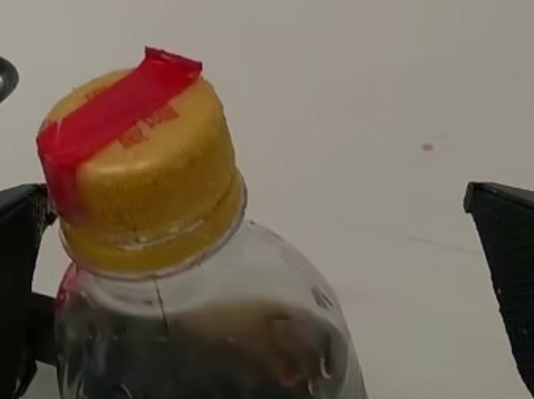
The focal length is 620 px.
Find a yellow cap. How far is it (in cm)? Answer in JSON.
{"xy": [161, 191], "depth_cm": 8.8}
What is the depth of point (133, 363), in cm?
11.1
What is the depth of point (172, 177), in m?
0.087
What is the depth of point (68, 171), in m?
0.088
